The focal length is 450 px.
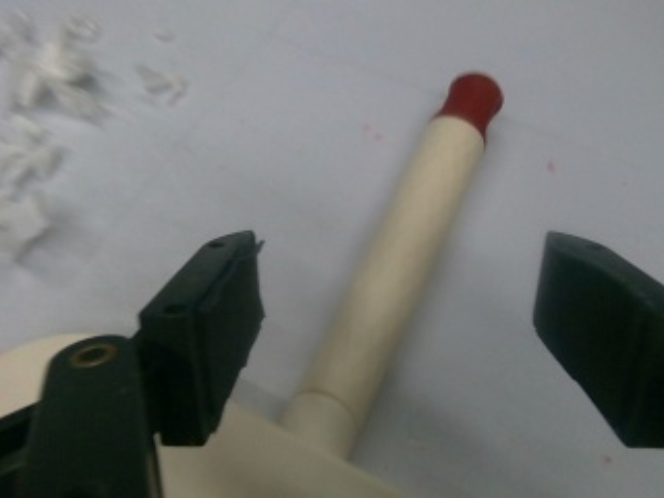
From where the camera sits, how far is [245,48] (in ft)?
0.66

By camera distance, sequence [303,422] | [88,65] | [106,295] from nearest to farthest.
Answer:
1. [303,422]
2. [106,295]
3. [88,65]

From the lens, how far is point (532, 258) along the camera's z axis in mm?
158

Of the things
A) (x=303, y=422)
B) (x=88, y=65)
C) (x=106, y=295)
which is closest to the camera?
(x=303, y=422)

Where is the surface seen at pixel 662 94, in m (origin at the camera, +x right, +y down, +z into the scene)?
(0.157, -0.073, 0.202)

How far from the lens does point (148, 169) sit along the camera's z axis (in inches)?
6.64

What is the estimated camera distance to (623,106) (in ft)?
0.65

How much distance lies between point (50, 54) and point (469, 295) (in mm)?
193

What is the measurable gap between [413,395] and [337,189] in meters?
0.08

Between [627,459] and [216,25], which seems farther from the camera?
[216,25]

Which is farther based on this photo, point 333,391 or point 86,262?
point 86,262

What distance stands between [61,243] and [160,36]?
10.4 centimetres

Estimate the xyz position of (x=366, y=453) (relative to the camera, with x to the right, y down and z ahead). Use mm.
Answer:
(10, 58, 127)

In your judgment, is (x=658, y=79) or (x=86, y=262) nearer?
(x=86, y=262)

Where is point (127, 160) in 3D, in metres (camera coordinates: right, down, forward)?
(-0.074, -0.032, 0.170)

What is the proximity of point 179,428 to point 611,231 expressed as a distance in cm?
16.5

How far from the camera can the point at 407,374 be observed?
0.452 ft

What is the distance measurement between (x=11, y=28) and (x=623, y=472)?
11.08 inches

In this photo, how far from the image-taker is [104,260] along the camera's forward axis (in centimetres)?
15.1

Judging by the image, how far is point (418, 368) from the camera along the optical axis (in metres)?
0.14

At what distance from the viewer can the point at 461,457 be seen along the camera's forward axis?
0.13 metres

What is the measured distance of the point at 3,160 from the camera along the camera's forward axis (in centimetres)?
16.7

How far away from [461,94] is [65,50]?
0.16 m
